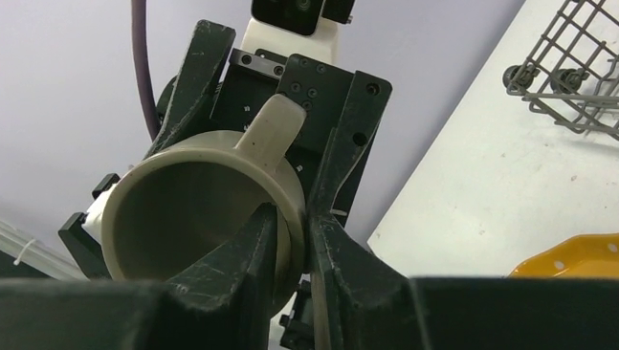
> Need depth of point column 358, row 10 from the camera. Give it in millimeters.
It's 758 mm away.
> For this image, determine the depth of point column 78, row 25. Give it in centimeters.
Its depth is about 71.6 cm.
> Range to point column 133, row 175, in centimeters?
About 12.7 cm from the camera.
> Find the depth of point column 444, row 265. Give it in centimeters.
Looks like 56.3 cm.
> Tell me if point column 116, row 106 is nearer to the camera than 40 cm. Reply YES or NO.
NO
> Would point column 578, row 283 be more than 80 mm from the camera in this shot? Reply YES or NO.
NO
